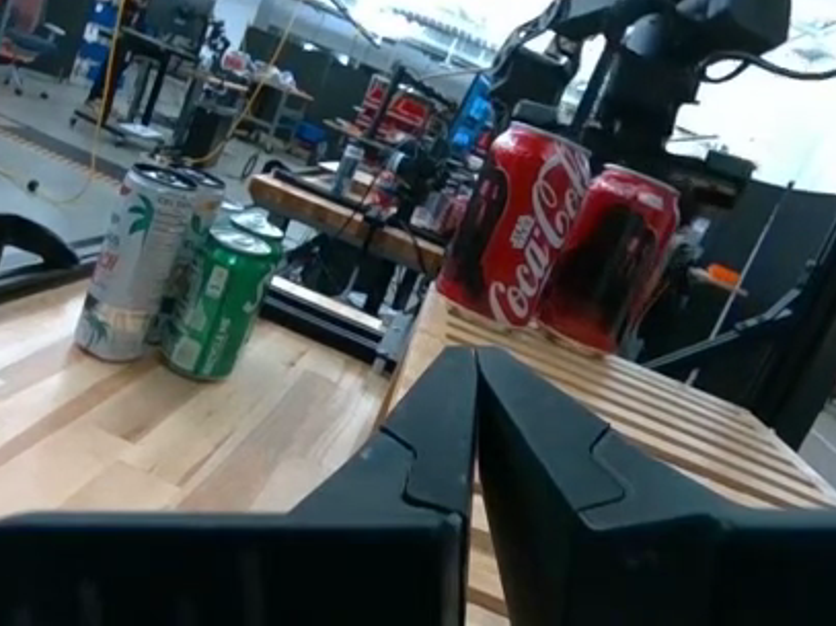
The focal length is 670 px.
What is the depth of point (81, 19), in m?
5.431
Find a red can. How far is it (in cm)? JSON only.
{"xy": [533, 181], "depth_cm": 42.0}
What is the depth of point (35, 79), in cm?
575.8
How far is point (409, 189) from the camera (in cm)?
207.8
